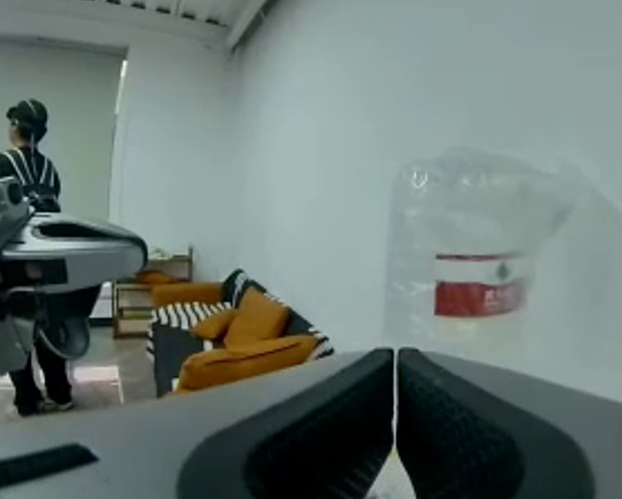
Relative to the camera, the bottle at pixel (473, 253) sits at a depth of 0.46 meters.
Relative to the camera, the spot at pixel (486, 139) sits at a depth of 0.67 meters.
Relative to the camera, the spot at pixel (173, 267) sits at a depth of 3.07 meters.
Relative to the camera, the spot at pixel (215, 124) sits at a depth of 3.06 meters.
Relative to the camera, the spot at pixel (133, 292) sits at a depth of 2.95 meters.
